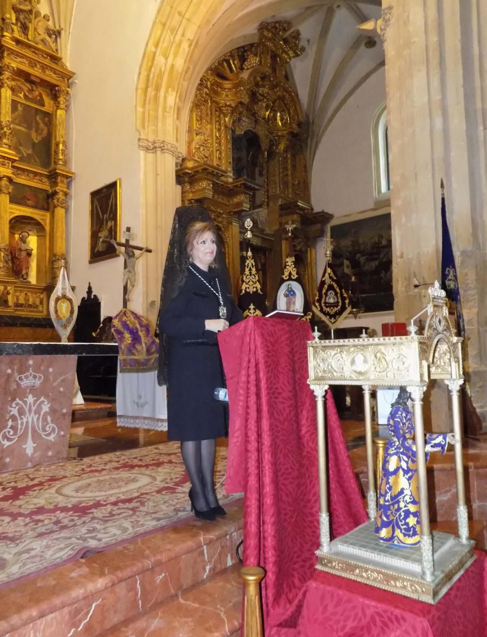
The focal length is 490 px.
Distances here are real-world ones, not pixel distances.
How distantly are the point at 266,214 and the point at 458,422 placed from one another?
1256cm

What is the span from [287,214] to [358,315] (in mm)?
3544

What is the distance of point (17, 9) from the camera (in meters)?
10.4

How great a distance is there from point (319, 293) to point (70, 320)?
4.39 meters

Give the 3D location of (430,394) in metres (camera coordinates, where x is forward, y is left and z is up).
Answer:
(4.71, -1.82, -0.75)

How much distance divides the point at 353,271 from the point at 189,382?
11.9 metres

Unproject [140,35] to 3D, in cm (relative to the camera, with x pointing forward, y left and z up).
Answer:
(960, 201, 553)

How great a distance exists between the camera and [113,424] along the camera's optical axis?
22.2 ft

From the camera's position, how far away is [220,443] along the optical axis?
17.1 ft

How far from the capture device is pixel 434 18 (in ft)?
17.1

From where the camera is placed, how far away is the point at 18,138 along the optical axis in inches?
401

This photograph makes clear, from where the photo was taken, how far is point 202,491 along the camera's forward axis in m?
2.61

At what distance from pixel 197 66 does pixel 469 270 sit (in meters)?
8.06

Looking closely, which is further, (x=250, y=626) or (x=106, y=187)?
(x=106, y=187)

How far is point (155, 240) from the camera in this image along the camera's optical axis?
30.1 ft

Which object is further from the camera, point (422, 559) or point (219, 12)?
point (219, 12)

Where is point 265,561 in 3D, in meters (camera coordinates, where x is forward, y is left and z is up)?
(1.99, -0.09, -1.00)

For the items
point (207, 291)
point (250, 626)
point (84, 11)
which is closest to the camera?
point (250, 626)

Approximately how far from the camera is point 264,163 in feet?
47.0

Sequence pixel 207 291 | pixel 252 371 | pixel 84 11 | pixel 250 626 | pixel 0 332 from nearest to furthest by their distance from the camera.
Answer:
1. pixel 250 626
2. pixel 252 371
3. pixel 207 291
4. pixel 0 332
5. pixel 84 11

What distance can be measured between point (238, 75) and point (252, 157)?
215 centimetres

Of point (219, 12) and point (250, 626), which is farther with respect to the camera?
point (219, 12)

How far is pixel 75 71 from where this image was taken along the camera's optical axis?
1099 centimetres
